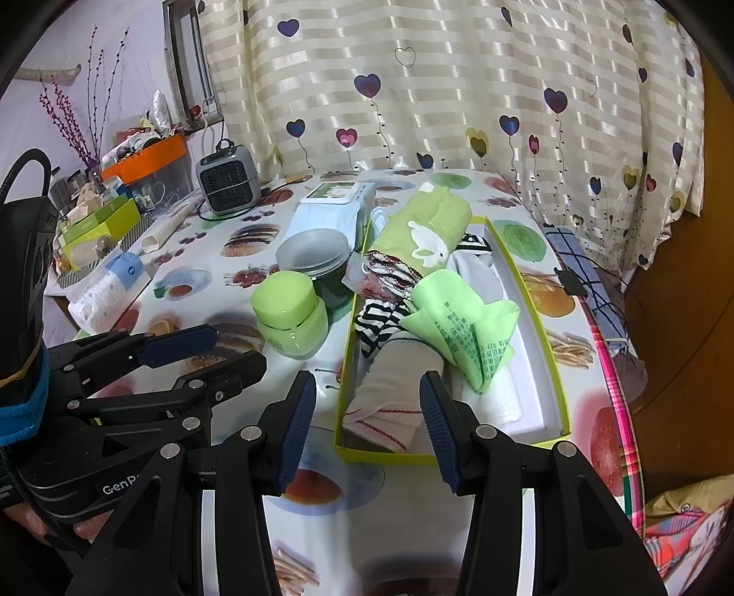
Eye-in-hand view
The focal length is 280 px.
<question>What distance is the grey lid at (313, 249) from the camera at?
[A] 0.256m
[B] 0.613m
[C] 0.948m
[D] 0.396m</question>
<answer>A</answer>
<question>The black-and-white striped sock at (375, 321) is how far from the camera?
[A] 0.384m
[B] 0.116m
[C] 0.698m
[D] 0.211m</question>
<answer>D</answer>
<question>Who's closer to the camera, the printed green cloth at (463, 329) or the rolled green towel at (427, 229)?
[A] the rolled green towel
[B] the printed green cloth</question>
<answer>B</answer>
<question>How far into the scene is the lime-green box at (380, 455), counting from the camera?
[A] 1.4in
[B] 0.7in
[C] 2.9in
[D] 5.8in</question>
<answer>D</answer>
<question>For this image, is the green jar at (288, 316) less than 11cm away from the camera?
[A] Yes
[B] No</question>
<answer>B</answer>
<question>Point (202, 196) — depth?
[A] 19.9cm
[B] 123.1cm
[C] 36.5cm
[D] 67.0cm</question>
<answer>D</answer>
